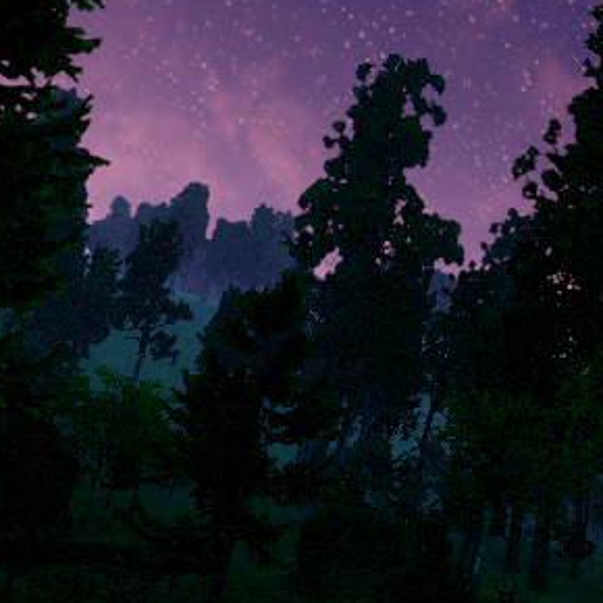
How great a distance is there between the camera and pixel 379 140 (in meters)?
78.3

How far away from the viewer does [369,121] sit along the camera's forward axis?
261 ft

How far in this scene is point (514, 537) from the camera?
1890 inches

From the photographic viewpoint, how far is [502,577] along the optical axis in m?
44.5

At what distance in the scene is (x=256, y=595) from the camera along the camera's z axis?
33674 mm

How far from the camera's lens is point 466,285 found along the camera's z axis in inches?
2789

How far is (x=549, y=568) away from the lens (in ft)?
203
